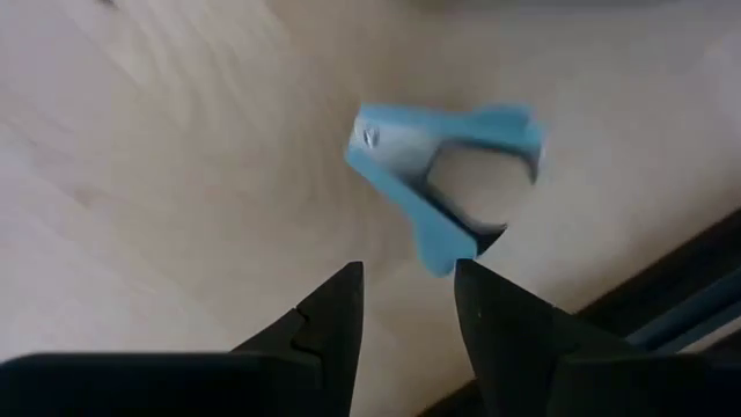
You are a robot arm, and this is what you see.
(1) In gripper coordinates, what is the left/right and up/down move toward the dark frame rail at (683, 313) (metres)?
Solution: Move the gripper 0.102 m right and 0.026 m down.
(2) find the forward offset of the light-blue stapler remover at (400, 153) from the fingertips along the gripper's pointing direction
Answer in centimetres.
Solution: Still 1.7 cm.
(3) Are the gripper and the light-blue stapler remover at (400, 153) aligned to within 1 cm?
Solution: no
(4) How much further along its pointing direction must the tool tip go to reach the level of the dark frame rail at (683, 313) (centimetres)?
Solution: Still 1.7 cm.
